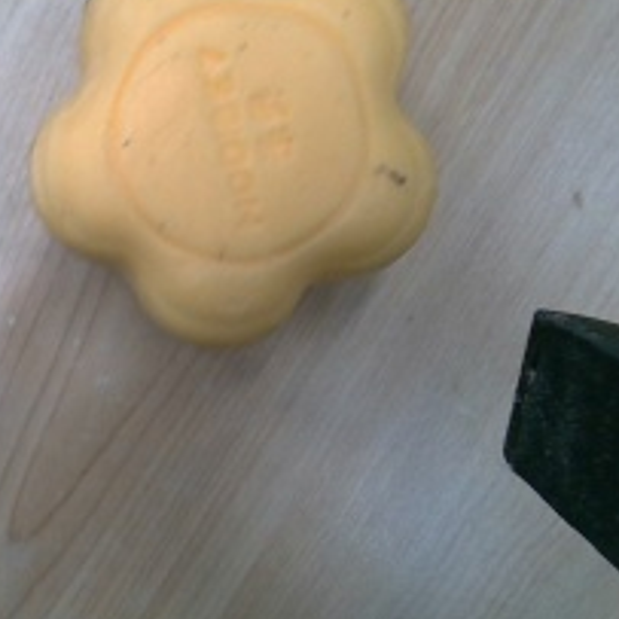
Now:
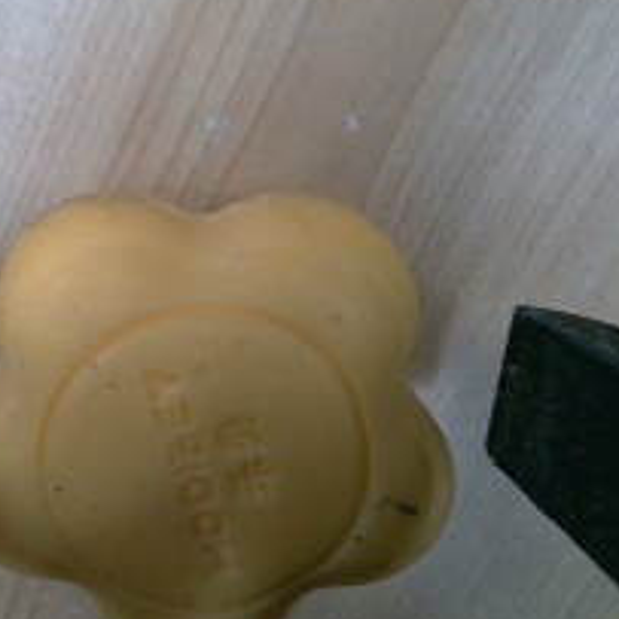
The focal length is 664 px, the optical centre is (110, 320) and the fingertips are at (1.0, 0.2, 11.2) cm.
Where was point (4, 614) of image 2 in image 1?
[41, 380]
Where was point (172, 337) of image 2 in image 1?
[222, 23]
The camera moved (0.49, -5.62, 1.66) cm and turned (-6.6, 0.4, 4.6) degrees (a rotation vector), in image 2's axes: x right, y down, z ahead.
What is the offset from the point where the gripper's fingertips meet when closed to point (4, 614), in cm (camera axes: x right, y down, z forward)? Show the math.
In image 1: (41, 380)
Lens distortion: small
Without the rotation = (41, 380) rotated by (6.6, -0.4, -4.6) degrees = (39, 309)
Parallax in y = 309 - 614 = -305 px
Pixels from centre = 309 - 320 = -11 px
Depth = (focal length · move down - pixels from centre · move ahead) / parallax = (664 · (-5.62) - (-11) · 1.66) / (-305) = (-3731.68 - (-18.26)) / (-305) = -3713.42 / (-305) = 12.2 cm
Right of the camera = (x - centre x) · depth / focal length = (4 - 110) · 12.2 / 664 = -1.9 cm
Down from the camera = (y - centre y) · depth / focal length = (614 - 320) · 12.2 / 664 = 5.4 cm
Offset = (right, down, depth) - fingertips = (-1.9, 5.4, 12.2) - (1.0, 0.2, 11.2) = (-2.9, 5.2, 1.0) cm
Between the fingers? no
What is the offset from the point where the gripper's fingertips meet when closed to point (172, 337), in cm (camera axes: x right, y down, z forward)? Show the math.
In image 1: (222, 23)
Lens distortion: small
Without the rotation = (222, 23) rotated by (6.6, -0.4, -4.6) degrees = (195, -82)
Parallax in y = -82 - 337 = -419 px
Pixels from centre = -82 - 320 = -402 px
Depth = (focal length · move down - pixels from centre · move ahead) / parallax = (664 · (-5.62) - (-402) · 1.66) / (-419) = (-3731.68 - (-667.32)) / (-419) = -3064.36 / (-419) = 7.3 cm
Right of the camera = (x - centre x) · depth / focal length = (172 - 110) · 7.3 / 664 = 0.7 cm
Down from the camera = (y - centre y) · depth / focal length = (337 - 320) · 7.3 / 664 = 0.2 cm
Offset = (right, down, depth) - fingertips = (0.7, 0.2, 7.3) - (1.0, 0.2, 11.2) = (-0.3, 0.0, -3.9) cm
Between the fingers? maybe
